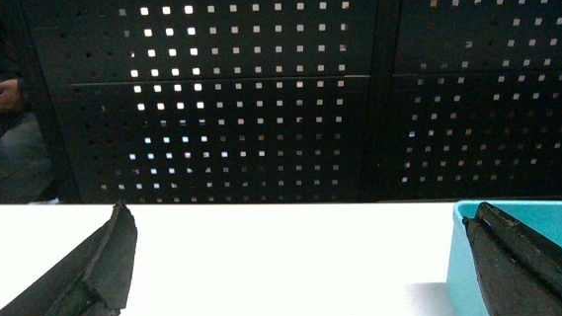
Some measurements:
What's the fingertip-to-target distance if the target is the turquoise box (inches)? 15.3 inches
